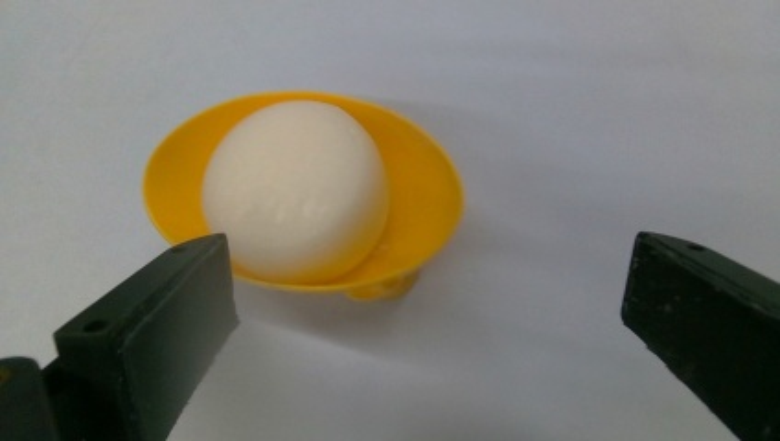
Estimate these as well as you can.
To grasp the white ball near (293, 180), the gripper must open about 0.065 metres.
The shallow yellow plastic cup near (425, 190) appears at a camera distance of 0.148 metres.
